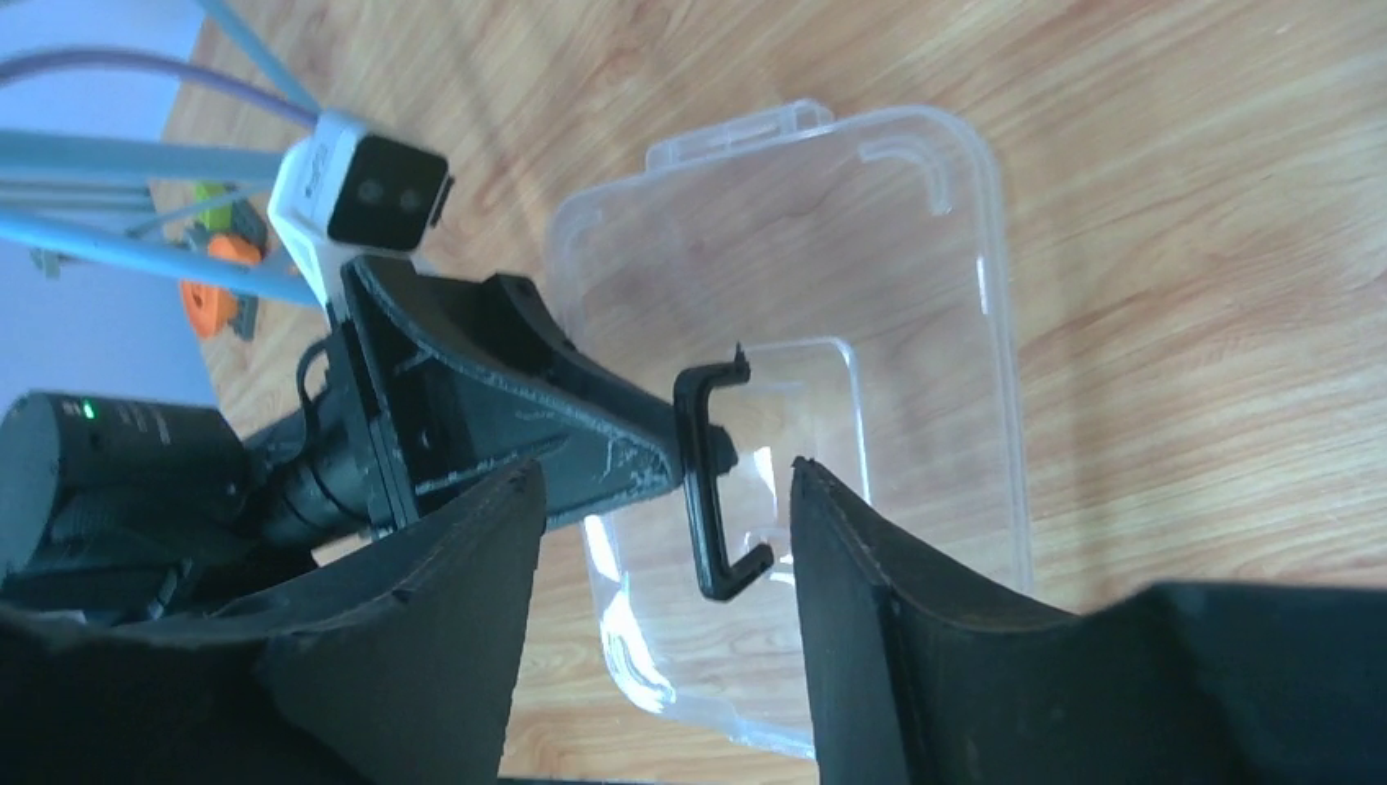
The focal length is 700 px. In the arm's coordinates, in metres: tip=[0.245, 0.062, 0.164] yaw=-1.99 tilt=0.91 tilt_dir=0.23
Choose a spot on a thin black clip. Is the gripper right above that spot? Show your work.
Thin black clip: pixel (725, 376)
Going straight down, the gripper lands at: (924, 371)
Offset right in the picture ≈ -0.024 m
Offset up in the picture ≈ 0.010 m
Picture right, in the arm's axes = (cos(yaw), sin(yaw)) = (cos(-1.99), sin(-1.99)) = (-0.407, -0.913)
Picture up, in the arm's axes = (-sin(yaw), cos(yaw)) = (0.913, -0.407)
Move = offset right · picture right + offset up · picture up = -0.024 · (-0.407, -0.913) + 0.010 · (0.913, -0.407) = (0.019, 0.018) m
Target = tip + move = (0.245, 0.062) + (0.019, 0.018) = (0.264, 0.080) m
Length of the move = √(0.019² + 0.018²) = 0.026 m
Lined up (within 0.02 m)? 0.026 ≥ 0.02, so no
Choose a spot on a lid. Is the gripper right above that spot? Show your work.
Lid: pixel (797, 241)
Going straight down, the gripper lands at: (924, 371)
Offset right in the picture ≈ -0.057 m
Offset up in the picture ≈ 0.049 m
Picture right, in the arm's axes = (cos(yaw), sin(yaw)) = (cos(-1.99), sin(-1.99)) = (-0.407, -0.913)
Picture up, in the arm's axes = (-sin(yaw), cos(yaw)) = (0.913, -0.407)
Move = offset right · picture right + offset up · picture up = -0.057 · (-0.407, -0.913) + 0.049 · (0.913, -0.407) = (0.068, 0.032) m
Target = tip + move = (0.245, 0.062) + (0.068, 0.032) = (0.313, 0.094) m
Length of the move = √(0.068² + 0.032²) = 0.075 m
Lined up (within 0.02 m)? 0.075 ≥ 0.02, so no
